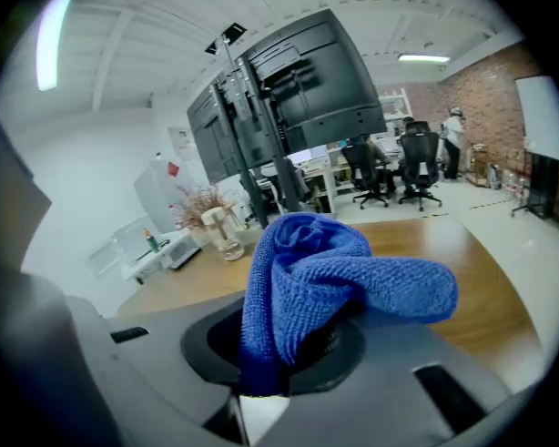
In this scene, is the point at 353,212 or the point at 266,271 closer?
the point at 266,271

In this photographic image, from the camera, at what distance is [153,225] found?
80.9 cm

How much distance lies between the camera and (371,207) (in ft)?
6.27

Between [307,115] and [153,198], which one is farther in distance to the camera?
[153,198]

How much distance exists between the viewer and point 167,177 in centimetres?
121.6

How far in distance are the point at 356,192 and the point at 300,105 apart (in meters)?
2.61

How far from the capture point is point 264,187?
2865mm

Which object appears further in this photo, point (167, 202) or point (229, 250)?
point (167, 202)

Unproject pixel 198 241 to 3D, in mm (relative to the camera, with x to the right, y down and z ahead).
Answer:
(-366, 83, 571)

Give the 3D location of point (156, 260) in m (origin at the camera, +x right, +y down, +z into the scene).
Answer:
(-0.774, 0.236, 0.676)

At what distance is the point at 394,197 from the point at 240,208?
116.24 inches

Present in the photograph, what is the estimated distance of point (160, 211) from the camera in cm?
123.8

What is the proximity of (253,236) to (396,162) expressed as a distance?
2.74 meters

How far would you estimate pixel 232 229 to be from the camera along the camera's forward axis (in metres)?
0.40

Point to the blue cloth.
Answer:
(308,274)

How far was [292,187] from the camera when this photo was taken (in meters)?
0.59

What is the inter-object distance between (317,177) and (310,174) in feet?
1.14

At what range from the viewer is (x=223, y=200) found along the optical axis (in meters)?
0.45
